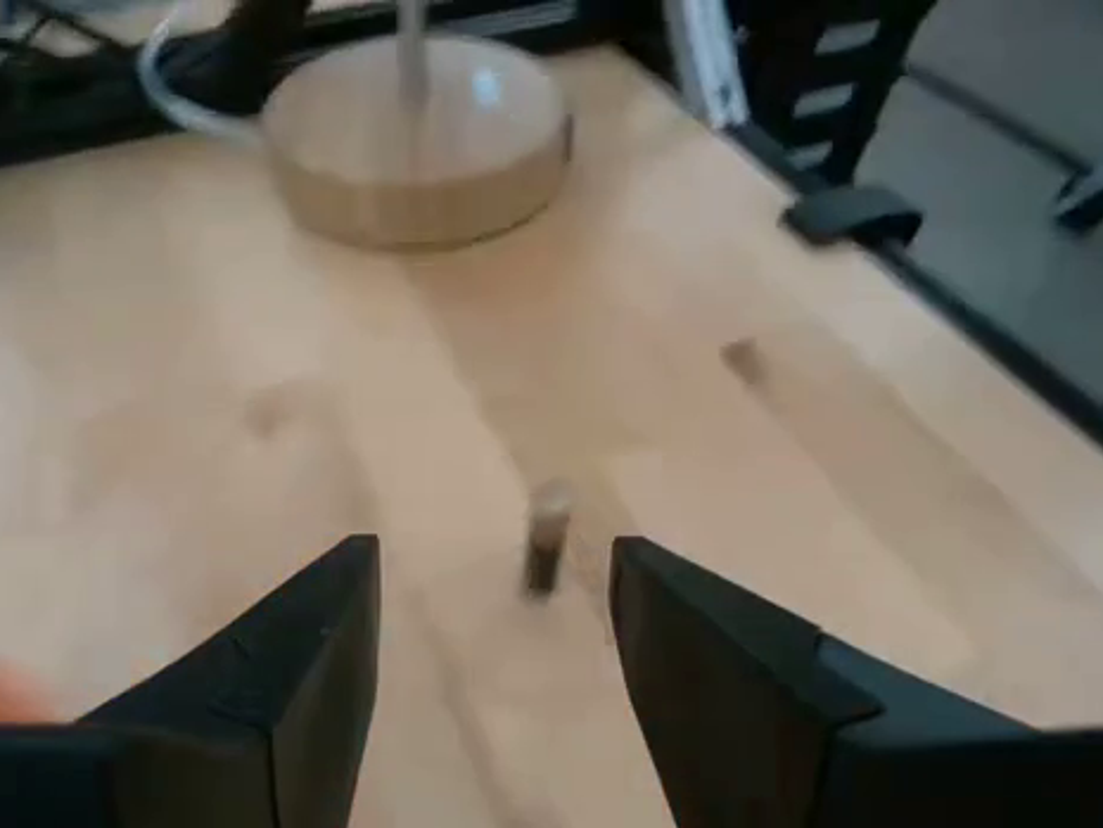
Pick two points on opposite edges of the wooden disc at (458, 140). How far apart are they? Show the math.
Actual size ≈ 13.4 cm
Edge pixels: (269, 148), (568, 136)
Size in pixels = √((568 - 269)² + (148 - 136)²) = 299 px
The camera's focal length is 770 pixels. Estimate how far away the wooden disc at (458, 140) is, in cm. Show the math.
Distance from the camera = focal length · actual size / size in pixels = 770 · 13.4 / 299 = 34.5 cm
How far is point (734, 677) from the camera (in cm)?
7.4
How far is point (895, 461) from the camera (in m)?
0.250
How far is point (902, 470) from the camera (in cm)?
24.8
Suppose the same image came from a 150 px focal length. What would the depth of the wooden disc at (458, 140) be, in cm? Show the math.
Distance from the camera = focal length · actual size / size in pixels = 150 · 13.4 / 299 = 6.7 cm
